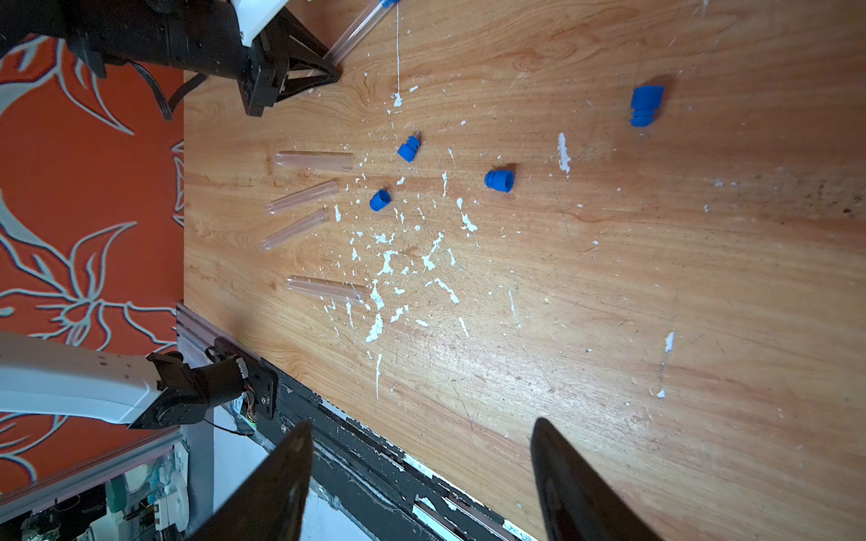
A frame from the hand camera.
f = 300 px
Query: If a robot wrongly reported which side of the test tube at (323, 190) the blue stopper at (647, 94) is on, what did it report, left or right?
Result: left
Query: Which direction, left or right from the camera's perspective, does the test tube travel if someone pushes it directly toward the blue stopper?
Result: right
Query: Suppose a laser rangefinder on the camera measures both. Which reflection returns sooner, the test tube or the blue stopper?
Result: the blue stopper
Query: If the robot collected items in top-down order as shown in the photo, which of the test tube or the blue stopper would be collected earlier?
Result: the blue stopper
